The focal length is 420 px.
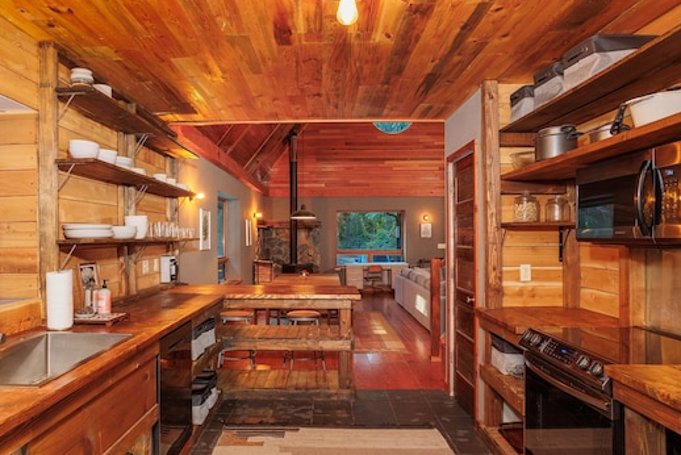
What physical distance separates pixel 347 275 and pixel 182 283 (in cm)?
702

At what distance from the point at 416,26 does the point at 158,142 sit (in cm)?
226

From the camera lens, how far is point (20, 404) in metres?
1.13

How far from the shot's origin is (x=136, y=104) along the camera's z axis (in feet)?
9.73

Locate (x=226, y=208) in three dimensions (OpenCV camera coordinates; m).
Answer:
(-2.10, -0.34, 7.58)

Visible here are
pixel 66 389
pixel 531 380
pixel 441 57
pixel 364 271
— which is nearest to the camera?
pixel 66 389

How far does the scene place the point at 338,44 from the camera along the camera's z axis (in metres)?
2.38

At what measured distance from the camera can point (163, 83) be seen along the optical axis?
9.47 ft

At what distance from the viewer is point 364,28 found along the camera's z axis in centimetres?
222

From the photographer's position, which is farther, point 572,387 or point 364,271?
point 364,271

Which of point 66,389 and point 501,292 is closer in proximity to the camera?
point 66,389

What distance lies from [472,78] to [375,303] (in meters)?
6.62

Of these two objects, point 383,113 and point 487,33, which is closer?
point 487,33

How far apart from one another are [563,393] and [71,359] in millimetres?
2294

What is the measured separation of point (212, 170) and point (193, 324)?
3.61 meters

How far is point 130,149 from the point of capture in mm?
3077

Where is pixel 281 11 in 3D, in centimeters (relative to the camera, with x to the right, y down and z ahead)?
(-28, -103, 202)

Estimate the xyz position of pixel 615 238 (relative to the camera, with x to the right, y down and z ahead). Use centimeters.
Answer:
(122, 5, 195)

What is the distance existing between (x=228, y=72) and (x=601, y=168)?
2.20 metres

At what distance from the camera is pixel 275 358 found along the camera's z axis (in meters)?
4.64

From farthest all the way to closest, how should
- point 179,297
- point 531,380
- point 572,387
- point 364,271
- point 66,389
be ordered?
point 364,271, point 179,297, point 531,380, point 572,387, point 66,389

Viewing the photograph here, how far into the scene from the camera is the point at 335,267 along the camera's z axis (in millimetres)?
11105

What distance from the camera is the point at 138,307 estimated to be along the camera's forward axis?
8.96 feet
